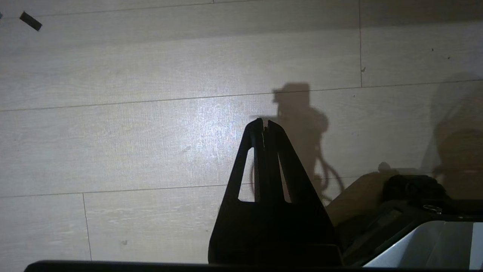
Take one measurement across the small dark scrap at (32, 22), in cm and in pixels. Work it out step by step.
Physical size ≈ 4.8 cm
Edges: (21, 14), (40, 28)
Size in the image = √((40 − 21)² + (28 − 14)²) = 24 px
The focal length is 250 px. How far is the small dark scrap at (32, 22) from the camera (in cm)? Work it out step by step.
Depth = focal length × physical size / size in the image = 250 × 4.8 / 24 = 50.0 cm
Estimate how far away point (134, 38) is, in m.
0.534
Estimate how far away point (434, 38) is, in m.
0.524
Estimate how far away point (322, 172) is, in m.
0.556
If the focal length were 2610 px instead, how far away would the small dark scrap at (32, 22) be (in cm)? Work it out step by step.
Depth = focal length × physical size / size in the image = 2610 × 4.8 / 24 = 522.0 cm
